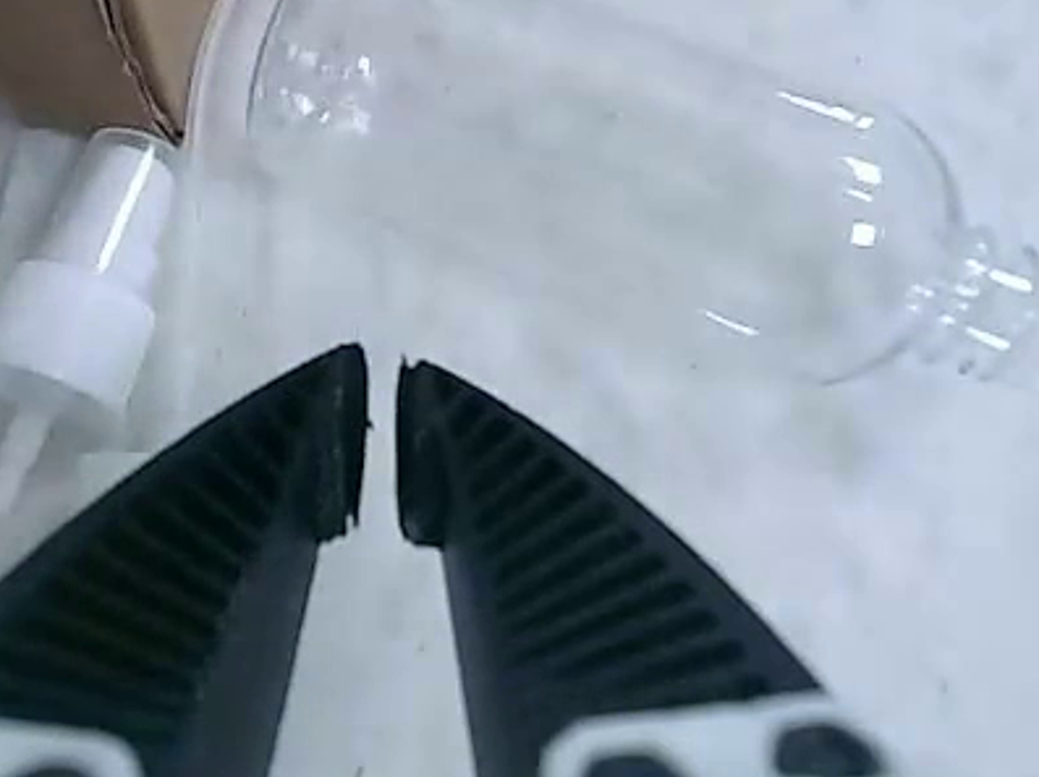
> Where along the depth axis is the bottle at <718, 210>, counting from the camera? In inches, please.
The camera is 7.5 inches from the bottle at <718, 210>.
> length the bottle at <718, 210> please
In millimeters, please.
133 millimeters end to end.
